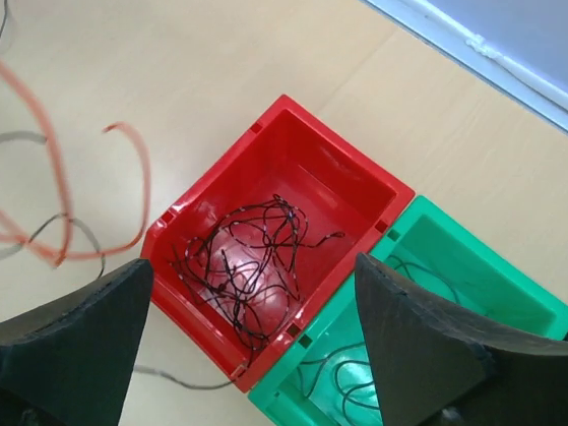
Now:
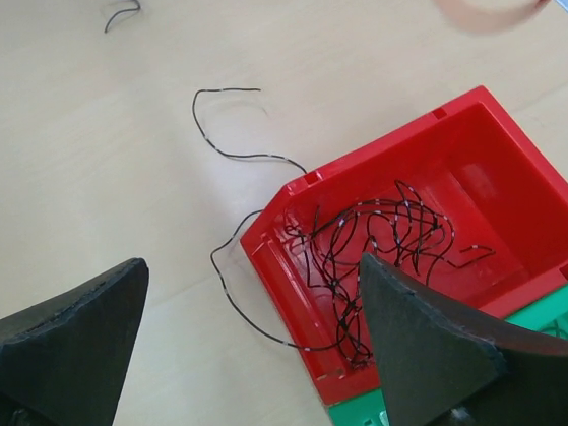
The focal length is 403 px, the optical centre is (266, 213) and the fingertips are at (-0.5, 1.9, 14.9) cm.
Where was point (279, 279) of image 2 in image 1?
[172, 305]
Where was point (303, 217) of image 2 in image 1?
[176, 245]
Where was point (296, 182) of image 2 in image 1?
[160, 221]
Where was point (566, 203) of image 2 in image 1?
[369, 173]
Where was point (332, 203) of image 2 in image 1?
[199, 226]
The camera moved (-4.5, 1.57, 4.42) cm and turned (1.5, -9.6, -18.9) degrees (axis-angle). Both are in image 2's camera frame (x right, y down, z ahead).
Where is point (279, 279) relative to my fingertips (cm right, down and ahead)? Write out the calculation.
In image 1: (172, 305)
Lens distortion: small
Corrected for the turn = (172, 305) rotated by (-1.5, 9.6, 18.9) degrees = (214, 289)
Shift in x = 214 - 279 = -65 px
Pixels from centre = 214 - 266 = -52 px
Depth = (focal length × move right - pixels from centre × move ahead) / shift = (403 × (-4.5) - (-52) × 4.42) / (-65) = (-1813.5 - (-229.84)) / (-65) = -1583.66 / (-65) = 24.4 cm
Right of the camera = (x - centre x) × depth / focal length = (279 - 266) × 24.4 / 403 = 0.8 cm
Down from the camera = (y - centre y) × depth / focal length = (279 - 213) × 24.4 / 403 = 4.0 cm
Offset = (right, down, depth) - fingertips = (0.8, 4.0, 24.4) - (-0.5, 1.9, 14.9) = (1.3, 2.1, 9.5) cm
If I closed now, would that point be between the fingertips? no
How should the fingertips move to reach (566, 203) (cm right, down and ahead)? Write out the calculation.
In image 1: (369, 173)
Lens distortion: small
Corrected for the turn = (369, 173) rotated by (-1.5, 9.6, 18.9) degrees = (450, 230)
Shift in x = 450 - 566 = -116 px
Pixels from centre = 450 - 266 = 184 px
Depth = (focal length × move right - pixels from centre × move ahead) / shift = (403 × (-4.5) - 184 × 4.42) / (-116) = (-1813.5 - 813.28) / (-116) = -2626.78 / (-116) = 22.6 cm
Right of the camera ≈ 17.1 cm
Down from the camera ≈ -0.5 cm
Offset = (right, down, depth) - fingertips = (17.1, -0.5, 22.6) - (-0.5, 1.9, 14.9) = (17.6, -2.4, 7.7) cm
If I closed now, would that point be between the fingertips? no
